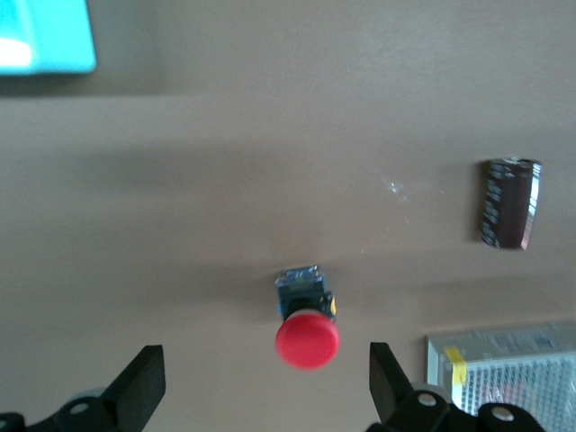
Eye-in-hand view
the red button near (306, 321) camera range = 0.207 m.
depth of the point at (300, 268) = 0.274 m.
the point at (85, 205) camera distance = 0.254 m.
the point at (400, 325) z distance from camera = 0.293 m.
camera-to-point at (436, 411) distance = 0.098 m.
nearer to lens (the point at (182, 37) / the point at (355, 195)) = The point at (182, 37).
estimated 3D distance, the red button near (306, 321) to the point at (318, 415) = 0.166 m.
